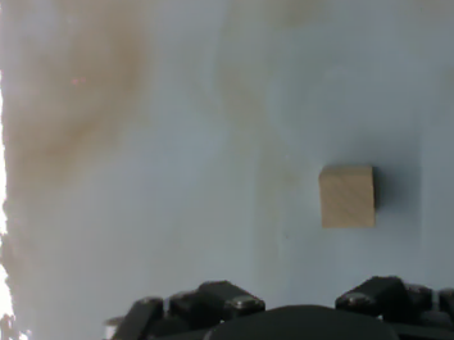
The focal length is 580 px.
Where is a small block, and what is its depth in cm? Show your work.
Location: (348, 198)
Edges: (347, 164), (347, 227)
Apparent span = 227 - 164 = 63 px
Physical span ≈ 3.7 cm
Distance = focal length × physical span / apparent span = 580 × 3.7 / 63 = 34.1 cm
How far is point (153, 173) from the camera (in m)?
0.368
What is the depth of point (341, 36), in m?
0.346
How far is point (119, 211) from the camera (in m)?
0.373
